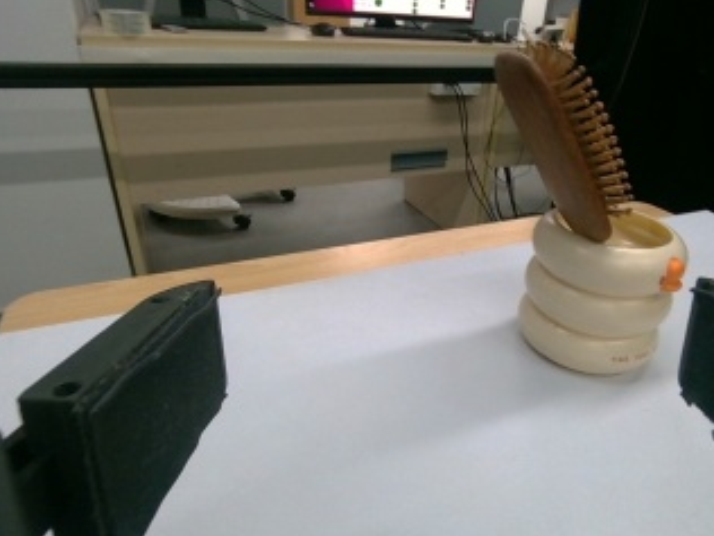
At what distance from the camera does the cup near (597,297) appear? 30.6 cm
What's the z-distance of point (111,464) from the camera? 6.3 cm
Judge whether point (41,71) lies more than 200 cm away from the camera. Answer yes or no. no
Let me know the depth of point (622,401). 31.3 cm
